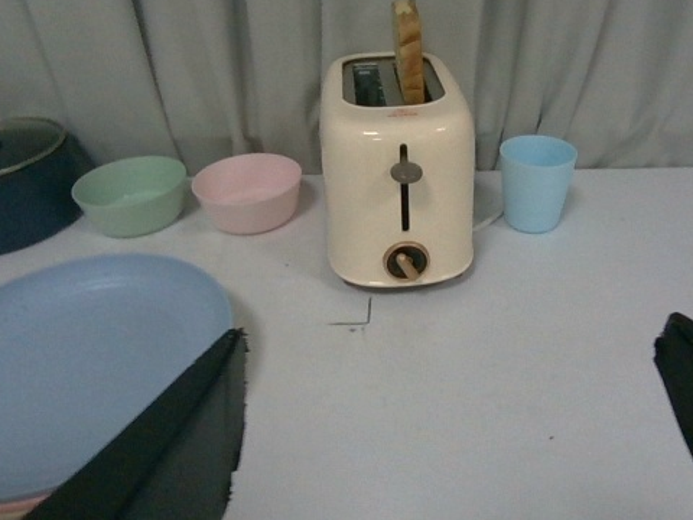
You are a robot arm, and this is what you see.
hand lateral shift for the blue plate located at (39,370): left: 26.9 cm
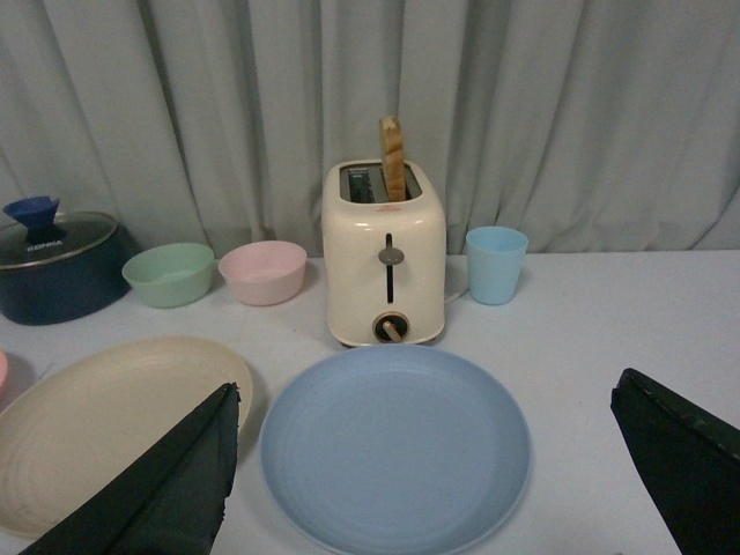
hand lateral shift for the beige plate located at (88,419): left: 27.5 cm
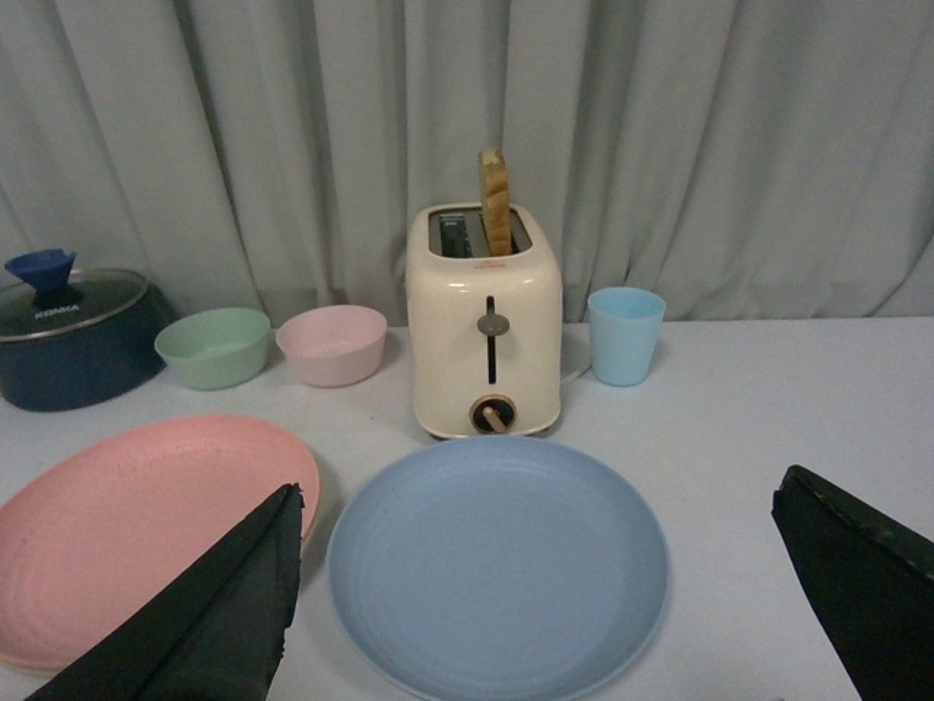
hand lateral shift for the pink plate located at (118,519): left: 27.5 cm
